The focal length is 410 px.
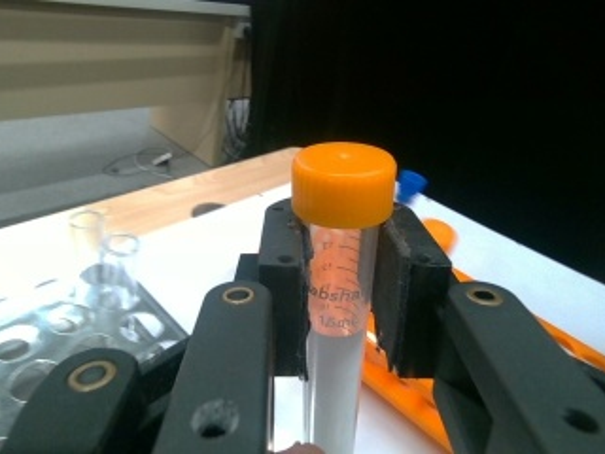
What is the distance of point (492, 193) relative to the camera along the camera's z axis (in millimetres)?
1064

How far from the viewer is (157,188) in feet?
1.575

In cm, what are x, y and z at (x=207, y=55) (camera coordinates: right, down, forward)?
(-38.2, -68.4, 162.6)

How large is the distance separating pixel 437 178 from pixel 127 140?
152.5cm

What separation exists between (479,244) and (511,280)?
0.199 feet

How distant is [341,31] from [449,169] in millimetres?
556

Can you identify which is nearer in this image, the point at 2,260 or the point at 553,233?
the point at 2,260

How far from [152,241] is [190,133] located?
1.663 m

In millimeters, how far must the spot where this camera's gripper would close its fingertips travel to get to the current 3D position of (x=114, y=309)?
137

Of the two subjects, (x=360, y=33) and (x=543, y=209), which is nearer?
(x=543, y=209)

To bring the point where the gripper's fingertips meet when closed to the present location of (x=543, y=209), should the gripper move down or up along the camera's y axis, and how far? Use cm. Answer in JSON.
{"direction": "up", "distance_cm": 4.5}

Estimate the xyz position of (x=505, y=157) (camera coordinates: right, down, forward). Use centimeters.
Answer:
(50.2, -17.1, 102.3)

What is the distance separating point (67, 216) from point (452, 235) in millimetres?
363

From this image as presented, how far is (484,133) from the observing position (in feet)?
3.422

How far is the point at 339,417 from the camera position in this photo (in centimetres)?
10.7

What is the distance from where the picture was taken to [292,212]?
103 mm

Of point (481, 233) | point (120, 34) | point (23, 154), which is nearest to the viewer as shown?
point (481, 233)

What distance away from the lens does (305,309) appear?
3.43 inches

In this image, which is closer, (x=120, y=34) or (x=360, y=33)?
(x=360, y=33)

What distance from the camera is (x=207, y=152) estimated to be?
6.130 ft

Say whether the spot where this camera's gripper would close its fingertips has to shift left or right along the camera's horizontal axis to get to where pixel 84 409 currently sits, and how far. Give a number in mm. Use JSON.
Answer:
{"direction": "left", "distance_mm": 36}

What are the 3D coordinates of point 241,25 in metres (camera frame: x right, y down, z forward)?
(-0.246, -0.804, 1.626)

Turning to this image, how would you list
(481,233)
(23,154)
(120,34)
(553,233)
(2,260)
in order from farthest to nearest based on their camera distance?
(23,154) > (120,34) > (553,233) > (481,233) > (2,260)

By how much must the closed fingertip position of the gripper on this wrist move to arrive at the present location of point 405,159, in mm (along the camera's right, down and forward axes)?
(296, -200, 1109)

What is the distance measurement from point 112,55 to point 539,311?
1.476 metres

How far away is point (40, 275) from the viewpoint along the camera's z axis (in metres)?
0.329

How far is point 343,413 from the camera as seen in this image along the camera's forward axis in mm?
107
